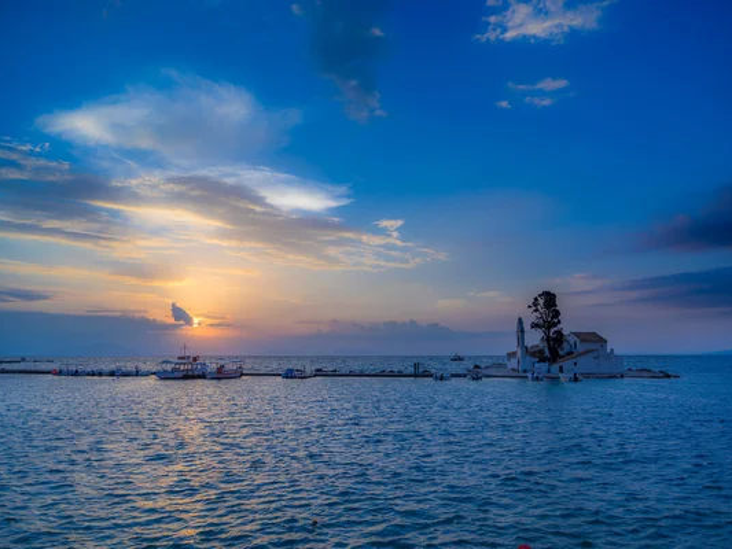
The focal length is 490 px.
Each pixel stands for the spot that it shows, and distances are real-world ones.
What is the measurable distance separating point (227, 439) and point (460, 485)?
22596 mm

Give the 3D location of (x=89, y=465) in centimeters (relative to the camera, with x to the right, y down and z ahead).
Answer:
(-1704, 1193, 3063)

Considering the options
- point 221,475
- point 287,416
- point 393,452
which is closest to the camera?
point 221,475

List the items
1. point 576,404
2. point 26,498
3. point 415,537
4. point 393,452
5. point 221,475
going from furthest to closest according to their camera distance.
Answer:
point 576,404, point 393,452, point 221,475, point 26,498, point 415,537

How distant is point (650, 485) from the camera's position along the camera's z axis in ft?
84.6

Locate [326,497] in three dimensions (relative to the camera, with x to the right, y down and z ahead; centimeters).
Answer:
(-191, 1087, 2370)

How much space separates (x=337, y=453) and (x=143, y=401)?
5223cm

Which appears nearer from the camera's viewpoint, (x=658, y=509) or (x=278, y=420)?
(x=658, y=509)

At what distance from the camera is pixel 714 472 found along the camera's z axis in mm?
28501

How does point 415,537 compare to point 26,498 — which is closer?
point 415,537

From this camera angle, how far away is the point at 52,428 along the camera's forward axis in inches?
1813

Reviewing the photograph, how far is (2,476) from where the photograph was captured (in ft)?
91.6

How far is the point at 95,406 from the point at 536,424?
5612cm

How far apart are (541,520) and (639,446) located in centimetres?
2137

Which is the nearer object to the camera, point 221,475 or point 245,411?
point 221,475

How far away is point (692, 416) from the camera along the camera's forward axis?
54.9 m

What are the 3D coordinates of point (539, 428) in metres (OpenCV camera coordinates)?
(16.11, 14.49, 45.05)

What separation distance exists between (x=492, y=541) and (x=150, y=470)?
21222 millimetres

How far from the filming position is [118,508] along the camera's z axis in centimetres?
2226

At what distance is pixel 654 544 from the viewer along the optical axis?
58.7ft

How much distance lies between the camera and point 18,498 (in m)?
23.7

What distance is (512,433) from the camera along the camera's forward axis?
140 feet

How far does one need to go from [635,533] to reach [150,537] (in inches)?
740
